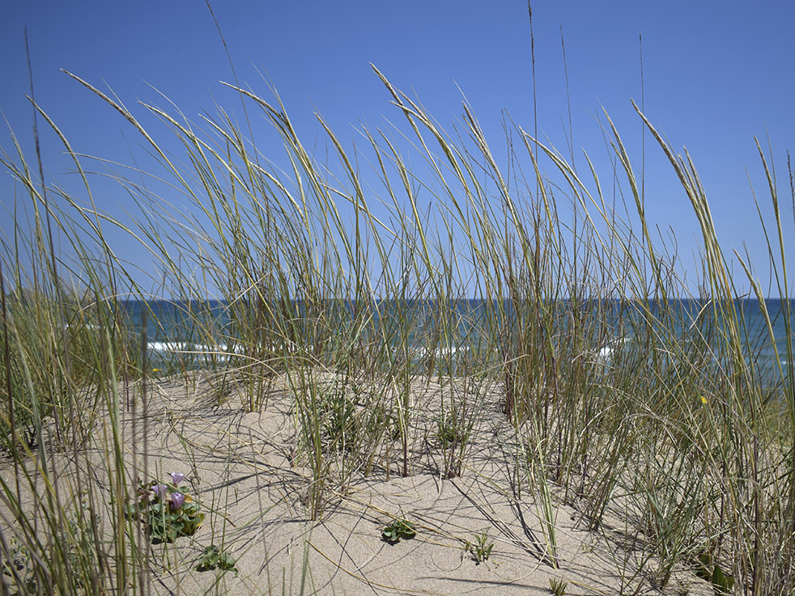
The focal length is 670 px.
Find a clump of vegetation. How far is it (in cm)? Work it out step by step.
Location: (166, 509)
Opposite edges: (135, 490), (198, 526)
Size in pixels = sqrt((198 - 135)^2 + (526 - 490)^2) = 73 px
Actual size ≈ 15.0 cm
Distance from the camera = focal length * actual size / size in pixels = 670 * 15.0 / 73 = 137.7 cm
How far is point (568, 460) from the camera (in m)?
1.691
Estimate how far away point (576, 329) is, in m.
1.817
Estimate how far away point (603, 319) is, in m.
1.880
